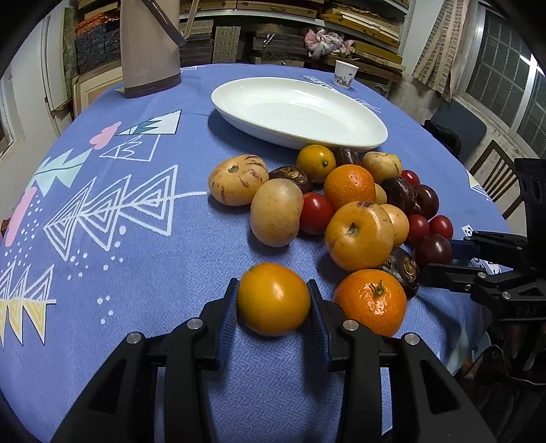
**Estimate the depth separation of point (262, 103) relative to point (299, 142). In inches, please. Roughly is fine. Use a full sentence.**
Point (262, 103) is more remote from the camera than point (299, 142) by 4 in.

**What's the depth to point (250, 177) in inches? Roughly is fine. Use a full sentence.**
The distance between the lens and point (250, 177) is 6 in.

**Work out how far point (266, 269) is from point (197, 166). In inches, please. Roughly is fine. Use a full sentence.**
The actual distance between point (266, 269) and point (197, 166) is close to 6 in.

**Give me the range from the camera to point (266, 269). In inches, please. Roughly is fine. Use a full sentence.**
Point (266, 269) is at a depth of 4 in.

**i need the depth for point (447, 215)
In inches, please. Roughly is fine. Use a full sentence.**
The camera depth at point (447, 215) is 8 in.

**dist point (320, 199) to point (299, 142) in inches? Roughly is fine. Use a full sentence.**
Between point (320, 199) and point (299, 142), the distance is 3 in.

